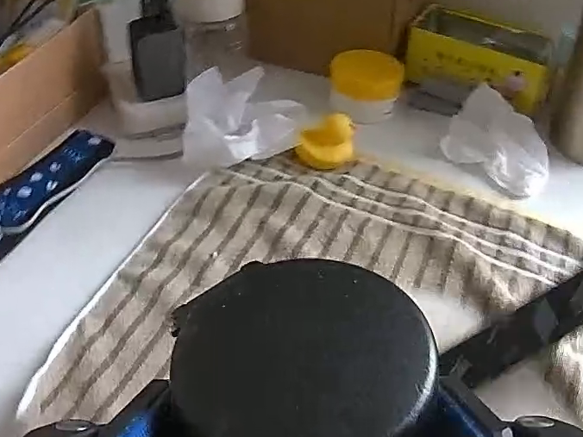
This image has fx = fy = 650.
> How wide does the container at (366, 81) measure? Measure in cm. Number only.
6.2
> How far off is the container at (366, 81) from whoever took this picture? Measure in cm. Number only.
56.2
